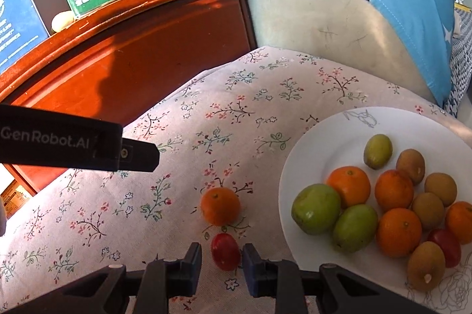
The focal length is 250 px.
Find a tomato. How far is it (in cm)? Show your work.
Pixel: (225, 251)
Opposite edges: (219, 233), (231, 271)
Apparent size = sqrt((231 - 219)^2 + (271 - 233)^2) = 40 px
Actual size: about 2.7 cm
Distance from the camera = focal length * actual size / apparent size = 250 * 2.7 / 40 = 16.9 cm
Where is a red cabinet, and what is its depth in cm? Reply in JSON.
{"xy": [142, 49], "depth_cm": 29.7}
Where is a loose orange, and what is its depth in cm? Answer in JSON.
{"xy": [220, 206], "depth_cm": 18.2}
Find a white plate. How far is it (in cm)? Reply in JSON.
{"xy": [323, 139], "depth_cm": 20.3}
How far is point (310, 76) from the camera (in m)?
0.290
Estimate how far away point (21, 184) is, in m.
0.298
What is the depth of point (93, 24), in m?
0.225
